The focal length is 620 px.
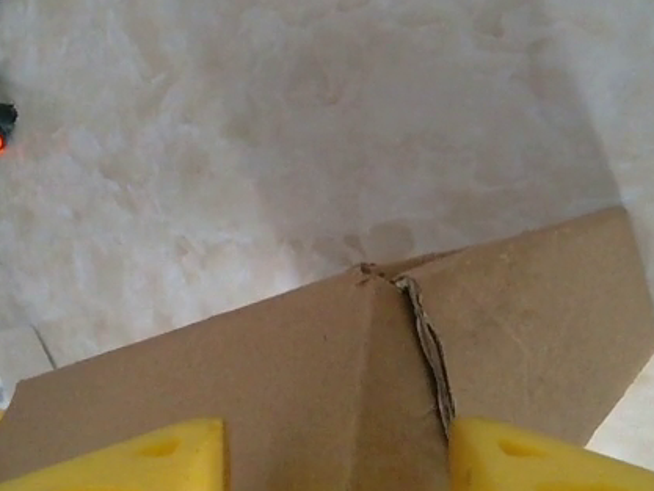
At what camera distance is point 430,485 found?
0.330 feet

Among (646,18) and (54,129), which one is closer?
(646,18)

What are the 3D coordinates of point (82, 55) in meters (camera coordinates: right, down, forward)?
(-0.174, -0.135, 0.434)

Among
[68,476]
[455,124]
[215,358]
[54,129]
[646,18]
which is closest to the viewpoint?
[68,476]

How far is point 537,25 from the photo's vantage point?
0.23 meters

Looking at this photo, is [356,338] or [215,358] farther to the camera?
[215,358]

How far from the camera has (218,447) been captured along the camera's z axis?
0.09 meters

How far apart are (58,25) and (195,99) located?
16.7 cm

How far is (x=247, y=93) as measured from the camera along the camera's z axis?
33.6 cm

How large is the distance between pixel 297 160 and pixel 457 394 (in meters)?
0.22

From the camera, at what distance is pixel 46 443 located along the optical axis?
6.27 inches

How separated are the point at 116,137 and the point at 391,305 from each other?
356mm

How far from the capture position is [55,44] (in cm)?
45.5

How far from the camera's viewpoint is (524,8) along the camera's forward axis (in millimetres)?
236

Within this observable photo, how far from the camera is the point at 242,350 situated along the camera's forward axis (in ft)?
0.40

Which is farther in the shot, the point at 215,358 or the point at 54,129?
the point at 54,129

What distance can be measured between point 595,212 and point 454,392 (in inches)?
5.48

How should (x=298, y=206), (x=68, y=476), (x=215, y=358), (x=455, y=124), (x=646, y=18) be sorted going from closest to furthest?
(x=68, y=476) < (x=215, y=358) < (x=646, y=18) < (x=455, y=124) < (x=298, y=206)

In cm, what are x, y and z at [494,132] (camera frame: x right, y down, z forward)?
(6.9, -4.6, 24.9)

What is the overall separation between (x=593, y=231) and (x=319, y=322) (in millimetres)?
115

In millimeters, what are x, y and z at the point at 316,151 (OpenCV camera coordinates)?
(-5, -47, 309)

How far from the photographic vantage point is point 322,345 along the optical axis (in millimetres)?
107

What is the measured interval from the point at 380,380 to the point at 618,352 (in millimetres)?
110
